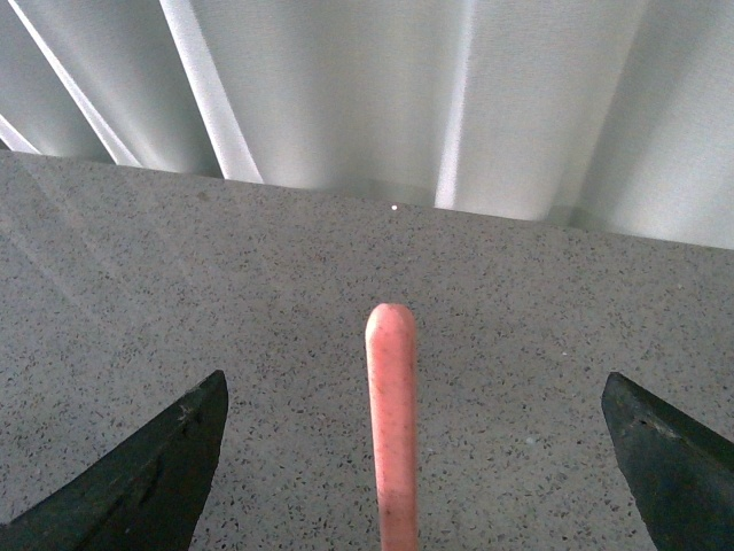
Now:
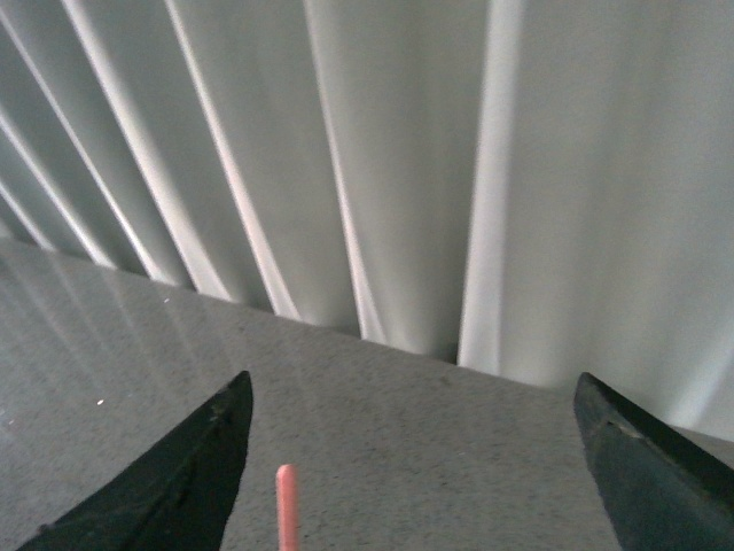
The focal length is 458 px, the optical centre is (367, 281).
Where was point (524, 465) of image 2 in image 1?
[270, 269]
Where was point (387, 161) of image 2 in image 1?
out of view
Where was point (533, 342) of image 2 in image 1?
[279, 133]
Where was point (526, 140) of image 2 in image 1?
out of view
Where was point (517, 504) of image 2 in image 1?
[254, 308]
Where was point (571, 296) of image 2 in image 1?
[298, 60]
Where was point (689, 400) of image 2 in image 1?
[443, 179]
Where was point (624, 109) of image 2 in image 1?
out of view
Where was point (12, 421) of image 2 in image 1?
out of view
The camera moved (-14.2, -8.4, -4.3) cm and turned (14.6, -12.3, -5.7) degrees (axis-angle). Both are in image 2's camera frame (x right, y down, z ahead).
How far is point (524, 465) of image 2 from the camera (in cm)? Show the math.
Same point in image 1: (270, 269)
Lens distortion: small
Corrected for the turn = (270, 269) rotated by (-14.6, 12.3, 5.7) degrees = (365, 382)
Parallax in x = 365 - 524 = -159 px
Pixels from centre = 365 - 367 = -2 px
Depth = (focal length · move right - pixels from centre · move ahead) / parallax = (458 · (-14.2) - (-2) · (-4.3)) / (-159) = (-6503.6 - 8.6) / (-159) = -6512.2 / (-159) = 41.0 cm
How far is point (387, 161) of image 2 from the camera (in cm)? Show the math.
Same point in image 1: out of view, so can't triangulate
Depth ≈ 39.0 cm
